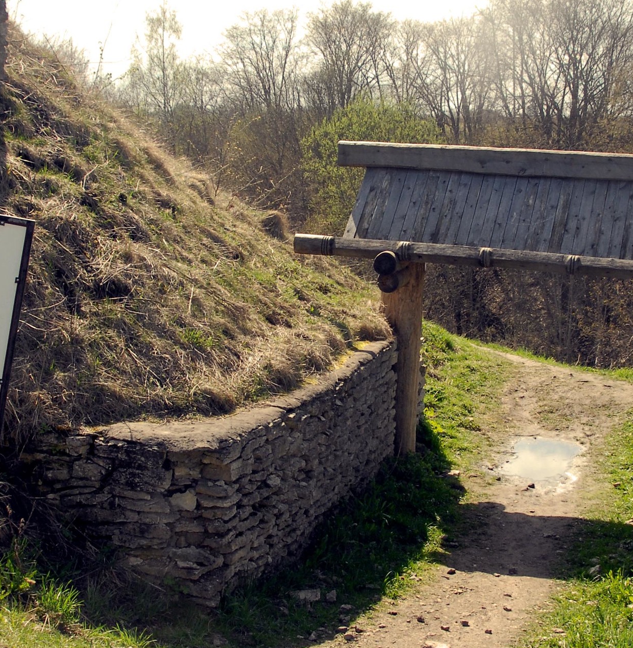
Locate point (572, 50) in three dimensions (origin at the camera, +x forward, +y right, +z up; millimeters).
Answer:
(27751, 8257, 8800)

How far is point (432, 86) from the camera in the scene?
103ft

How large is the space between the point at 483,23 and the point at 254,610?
2767cm

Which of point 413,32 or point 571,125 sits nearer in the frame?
point 571,125

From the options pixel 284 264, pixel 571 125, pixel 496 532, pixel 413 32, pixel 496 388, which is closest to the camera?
pixel 496 532

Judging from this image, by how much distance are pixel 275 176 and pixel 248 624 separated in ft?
83.2

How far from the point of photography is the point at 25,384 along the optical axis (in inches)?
255

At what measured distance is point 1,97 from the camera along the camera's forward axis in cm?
917

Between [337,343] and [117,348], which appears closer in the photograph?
[117,348]

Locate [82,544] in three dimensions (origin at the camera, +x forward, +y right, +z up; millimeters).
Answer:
(6130, -1597, -1504)

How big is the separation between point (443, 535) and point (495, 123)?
23620 millimetres

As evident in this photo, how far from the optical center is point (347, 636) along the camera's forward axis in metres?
6.44

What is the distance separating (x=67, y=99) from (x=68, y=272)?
141 inches

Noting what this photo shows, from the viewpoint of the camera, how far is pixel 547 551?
8.53 m

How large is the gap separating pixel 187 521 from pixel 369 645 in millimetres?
1554

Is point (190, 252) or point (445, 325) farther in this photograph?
point (445, 325)

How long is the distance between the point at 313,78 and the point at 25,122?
83.3 ft

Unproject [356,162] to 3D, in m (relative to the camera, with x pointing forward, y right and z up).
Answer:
(10.20, 0.48, 1.90)

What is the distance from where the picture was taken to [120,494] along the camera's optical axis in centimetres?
616

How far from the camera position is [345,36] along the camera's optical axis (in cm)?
3295

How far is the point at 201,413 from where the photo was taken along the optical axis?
686 cm

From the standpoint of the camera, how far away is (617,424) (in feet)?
43.1

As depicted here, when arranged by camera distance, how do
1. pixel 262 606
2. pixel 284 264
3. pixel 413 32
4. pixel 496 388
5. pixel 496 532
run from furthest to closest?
1. pixel 413 32
2. pixel 496 388
3. pixel 284 264
4. pixel 496 532
5. pixel 262 606
